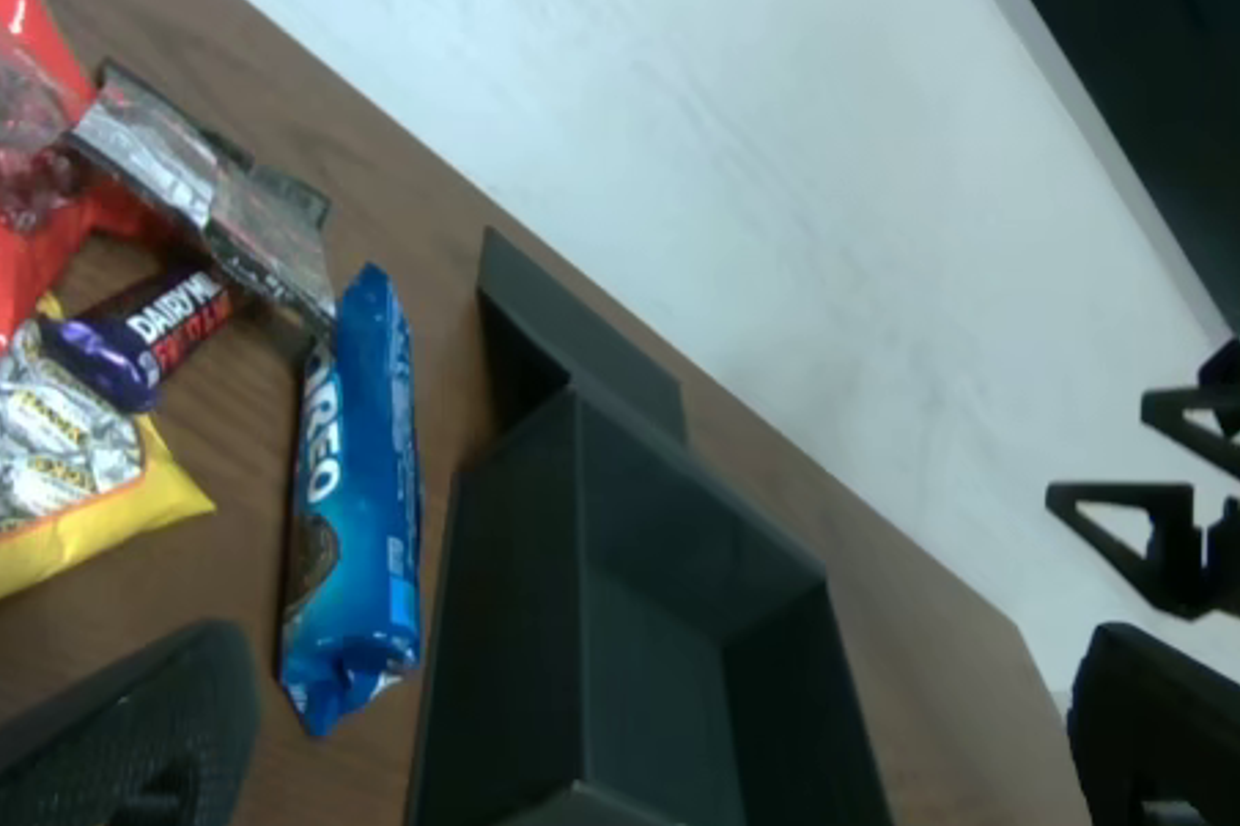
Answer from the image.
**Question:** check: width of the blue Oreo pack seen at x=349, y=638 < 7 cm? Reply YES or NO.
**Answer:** YES

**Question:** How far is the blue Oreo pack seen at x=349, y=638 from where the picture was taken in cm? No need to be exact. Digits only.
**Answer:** 28

